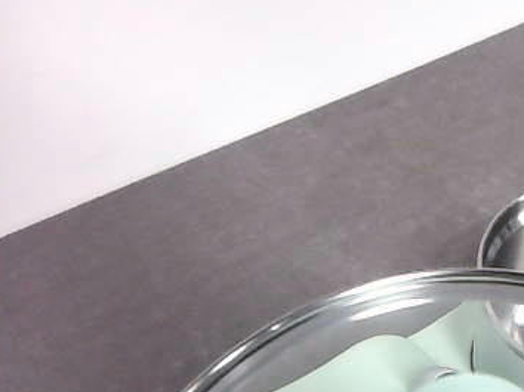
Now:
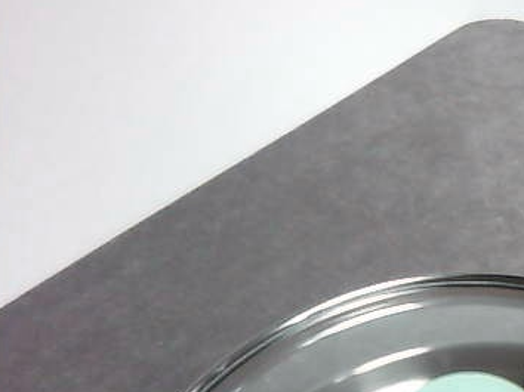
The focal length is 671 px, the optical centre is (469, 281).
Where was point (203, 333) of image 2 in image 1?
[441, 156]
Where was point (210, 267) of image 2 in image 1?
[448, 115]
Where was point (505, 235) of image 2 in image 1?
out of view
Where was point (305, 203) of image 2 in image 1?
[515, 86]
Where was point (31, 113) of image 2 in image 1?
out of view
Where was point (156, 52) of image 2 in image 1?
out of view
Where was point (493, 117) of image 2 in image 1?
out of view
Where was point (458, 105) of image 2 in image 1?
out of view
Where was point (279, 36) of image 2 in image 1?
out of view
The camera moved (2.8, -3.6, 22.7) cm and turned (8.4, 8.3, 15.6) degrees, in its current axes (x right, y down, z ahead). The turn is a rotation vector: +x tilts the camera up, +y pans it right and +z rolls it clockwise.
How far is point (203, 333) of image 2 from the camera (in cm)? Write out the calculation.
Match in image 1: (441, 156)
Lens distortion: small
With the camera's turn undone = (441, 156) rotated by (-8.4, -8.3, -15.6) degrees = (325, 279)
Shift in x = 325 - 203 = 122 px
Pixels from centre = 325 - 469 = -144 px
Depth = (focal length × move right - pixels from centre × move ahead) / shift = (671 × 2.8 - (-144) × 22.7) / 122 = (1878.8 - (-3268.8)) / 122 = 5147.6 / 122 = 42.2 cm
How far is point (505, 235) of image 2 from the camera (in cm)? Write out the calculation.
Match in image 1: out of view, so can't triangulate
Estimated depth ≈ 49.2 cm
